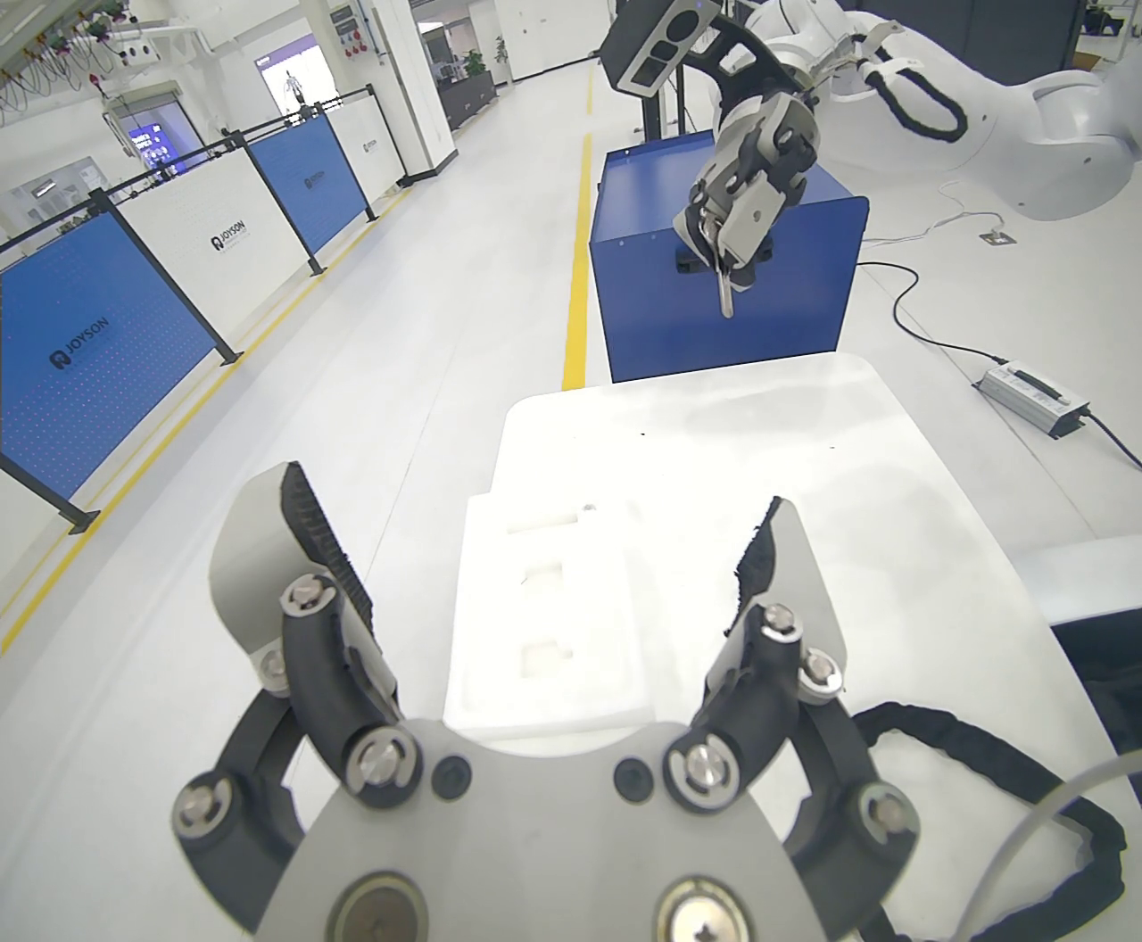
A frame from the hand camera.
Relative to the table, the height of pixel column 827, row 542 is 0.0 cm.
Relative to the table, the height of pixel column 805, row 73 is 41.4 cm.
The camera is 45.8 cm above the table.
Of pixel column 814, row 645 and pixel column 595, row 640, pixel column 595, row 640 is lower.
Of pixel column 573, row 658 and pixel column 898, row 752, pixel column 573, row 658 is higher.
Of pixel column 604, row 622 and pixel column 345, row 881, pixel column 604, row 622 is lower.
